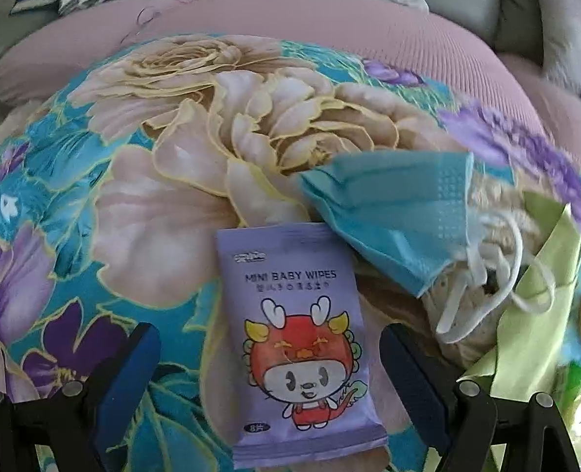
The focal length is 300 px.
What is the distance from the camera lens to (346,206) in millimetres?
125

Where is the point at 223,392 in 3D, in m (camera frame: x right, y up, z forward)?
(-0.026, -0.063, 0.107)

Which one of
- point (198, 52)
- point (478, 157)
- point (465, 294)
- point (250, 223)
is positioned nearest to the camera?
point (465, 294)

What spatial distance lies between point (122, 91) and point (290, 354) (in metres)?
0.250

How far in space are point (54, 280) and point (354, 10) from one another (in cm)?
55.5

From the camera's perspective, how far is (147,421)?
0.313ft

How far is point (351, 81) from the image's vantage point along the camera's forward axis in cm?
23.8

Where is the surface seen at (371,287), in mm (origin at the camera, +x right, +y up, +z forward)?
(38, -24, 136)

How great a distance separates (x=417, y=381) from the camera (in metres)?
0.079

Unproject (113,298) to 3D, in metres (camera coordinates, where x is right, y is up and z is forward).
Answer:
(-0.083, -0.029, 0.122)

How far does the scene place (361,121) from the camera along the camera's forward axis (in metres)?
0.204

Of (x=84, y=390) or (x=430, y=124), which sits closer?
(x=84, y=390)

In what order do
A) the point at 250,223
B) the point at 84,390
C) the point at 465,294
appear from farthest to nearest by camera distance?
the point at 250,223
the point at 465,294
the point at 84,390

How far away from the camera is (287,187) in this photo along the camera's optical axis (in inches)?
6.37

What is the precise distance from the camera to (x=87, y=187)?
0.504 ft

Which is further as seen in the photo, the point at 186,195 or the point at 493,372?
the point at 186,195

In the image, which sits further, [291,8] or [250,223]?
[291,8]

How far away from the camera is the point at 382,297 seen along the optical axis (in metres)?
0.134

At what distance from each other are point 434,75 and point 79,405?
0.402m

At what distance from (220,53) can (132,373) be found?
0.294 m

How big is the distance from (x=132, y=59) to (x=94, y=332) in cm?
29.7

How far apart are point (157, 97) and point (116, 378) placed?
0.211 meters

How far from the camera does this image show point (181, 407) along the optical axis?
0.101m
